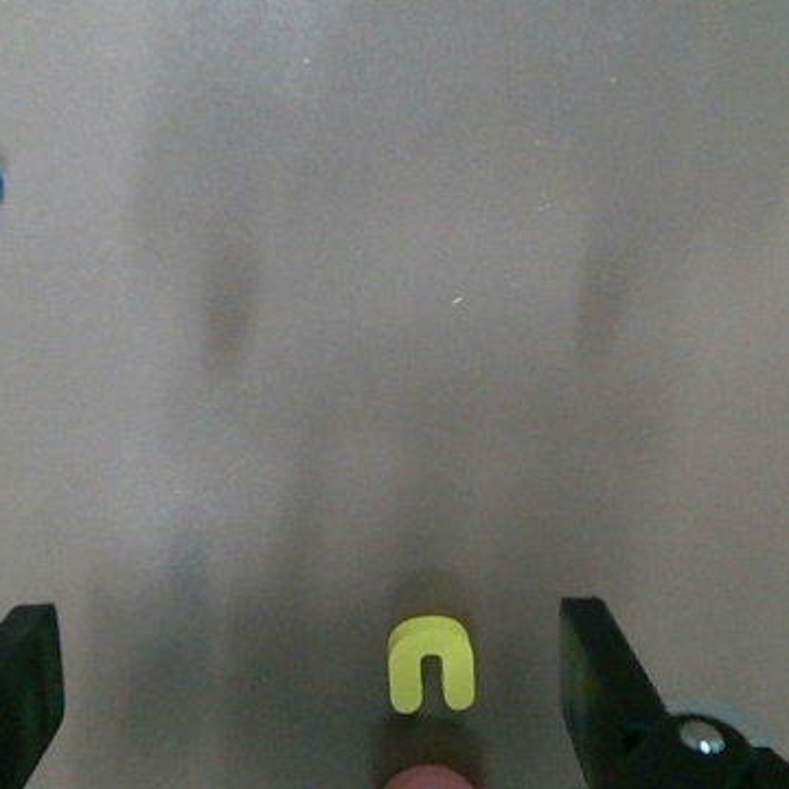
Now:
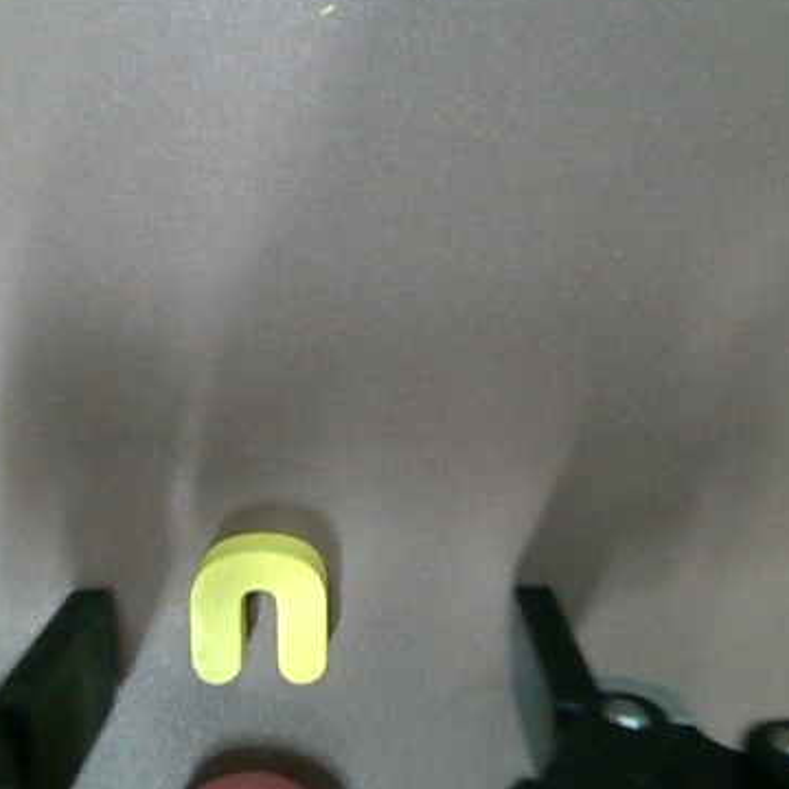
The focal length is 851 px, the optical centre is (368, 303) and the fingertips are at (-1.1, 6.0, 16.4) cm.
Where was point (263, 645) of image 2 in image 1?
[434, 688]
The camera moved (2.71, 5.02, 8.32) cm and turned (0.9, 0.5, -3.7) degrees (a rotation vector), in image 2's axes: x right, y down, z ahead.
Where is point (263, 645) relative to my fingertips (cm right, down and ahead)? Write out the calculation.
In image 1: (434, 688)
Lens distortion: small
With the camera's turn undone = (434, 688) rotated by (-0.9, -0.5, 3.7) degrees = (401, 707)
Disparity in x = 401 − 263 = 138 px
Pixels from centre = 401 − 368 = 33 px
Depth = (focal length × move right − pixels from centre × move ahead) ÷ disparity = (851 × 2.71 − 33 × 8.32) ÷ 138 = (2306.21 − 274.56) ÷ 138 = 2031.65 ÷ 138 = 14.7 cm
Right of the camera = (x − centre x) × depth ÷ focal length = (263 − 368) × 14.7 ÷ 851 = -1.8 cm
Down from the camera = (y − centre y) × depth ÷ focal length = (645 − 303) × 14.7 ÷ 851 = 5.9 cm
From the fingertips = (right, down, depth) − fingertips = (-1.8, 5.9, 14.7) − (-1.1, 6.0, 16.4) = (-0.7, -0.1, -1.7) cm
Is that point where the fingertips would close? yes
